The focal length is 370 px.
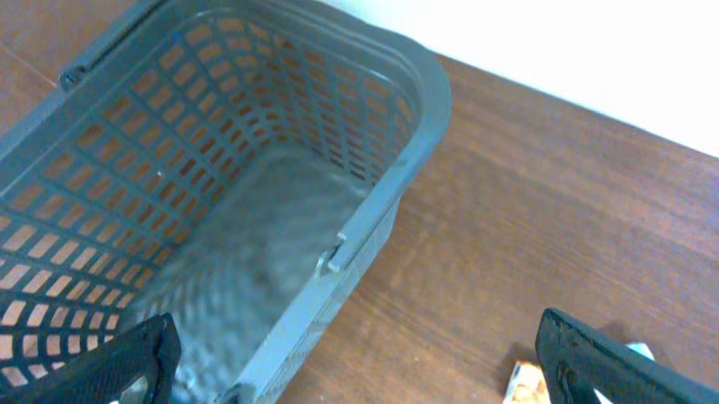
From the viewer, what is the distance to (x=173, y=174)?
433 millimetres

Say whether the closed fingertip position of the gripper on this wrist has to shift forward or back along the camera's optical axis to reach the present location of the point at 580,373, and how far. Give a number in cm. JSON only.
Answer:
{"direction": "back", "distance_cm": 2.0}

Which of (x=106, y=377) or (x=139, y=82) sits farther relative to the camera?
(x=139, y=82)

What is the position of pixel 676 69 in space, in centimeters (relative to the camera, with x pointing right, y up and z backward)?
(38.1, 16.2, -43.5)

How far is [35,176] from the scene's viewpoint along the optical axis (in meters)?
0.31

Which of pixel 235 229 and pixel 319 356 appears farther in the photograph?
pixel 235 229

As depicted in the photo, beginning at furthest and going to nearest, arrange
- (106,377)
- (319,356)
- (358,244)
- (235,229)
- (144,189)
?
(235,229) → (319,356) → (144,189) → (358,244) → (106,377)

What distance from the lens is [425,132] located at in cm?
24.2

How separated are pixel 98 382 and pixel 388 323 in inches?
16.80

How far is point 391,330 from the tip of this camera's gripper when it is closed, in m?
0.40

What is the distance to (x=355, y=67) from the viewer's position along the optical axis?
315 mm

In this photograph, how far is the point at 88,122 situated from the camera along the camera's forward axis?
327mm

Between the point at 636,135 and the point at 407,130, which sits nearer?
the point at 407,130

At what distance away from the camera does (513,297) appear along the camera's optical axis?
463 millimetres

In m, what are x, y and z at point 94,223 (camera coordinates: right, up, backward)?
(-0.280, -0.022, -0.381)

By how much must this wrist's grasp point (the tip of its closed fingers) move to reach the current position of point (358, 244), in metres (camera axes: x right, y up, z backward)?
(0.000, 0.009, -0.122)

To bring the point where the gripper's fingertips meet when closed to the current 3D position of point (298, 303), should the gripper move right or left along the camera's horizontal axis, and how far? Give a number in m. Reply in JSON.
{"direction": "left", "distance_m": 0.035}

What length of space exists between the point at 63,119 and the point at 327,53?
0.23 meters

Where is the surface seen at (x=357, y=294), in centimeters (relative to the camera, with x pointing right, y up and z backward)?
(-0.4, -12.2, -48.8)

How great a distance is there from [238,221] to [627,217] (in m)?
0.53

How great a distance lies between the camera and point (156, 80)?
0.36 metres

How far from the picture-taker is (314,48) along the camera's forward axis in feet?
1.09

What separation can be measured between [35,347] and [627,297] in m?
0.66

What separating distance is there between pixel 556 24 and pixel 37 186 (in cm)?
60.8

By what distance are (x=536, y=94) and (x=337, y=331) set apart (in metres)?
0.47

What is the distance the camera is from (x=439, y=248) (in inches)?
19.66

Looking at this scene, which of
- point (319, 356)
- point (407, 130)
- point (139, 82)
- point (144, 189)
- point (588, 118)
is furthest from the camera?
point (588, 118)
